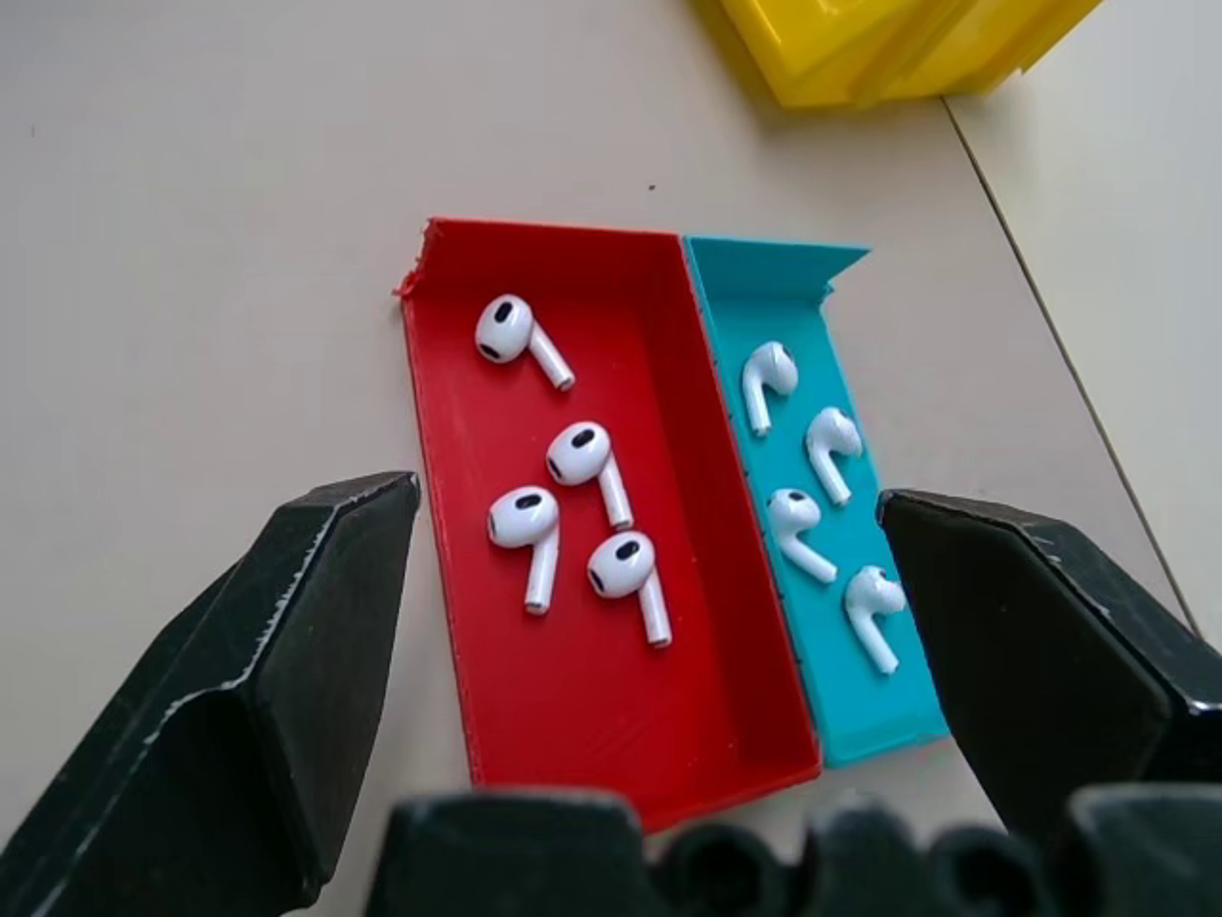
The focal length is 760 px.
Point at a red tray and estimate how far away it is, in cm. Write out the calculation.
Pixel: (694, 726)
Edge pixels: (564, 228), (654, 828)
Size in pixels = sqrt((654 - 564)^2 + (828 - 228)^2) = 607 px
True size: about 14.7 cm
Depth = focal length * true size / size in pixels = 760 * 14.7 / 607 = 18.4 cm
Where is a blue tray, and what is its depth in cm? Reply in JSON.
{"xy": [760, 291], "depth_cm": 25.1}
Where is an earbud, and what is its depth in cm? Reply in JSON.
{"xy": [621, 568], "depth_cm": 19.0}
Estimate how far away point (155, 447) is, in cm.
17.1
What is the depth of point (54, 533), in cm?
15.6
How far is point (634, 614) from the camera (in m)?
0.197
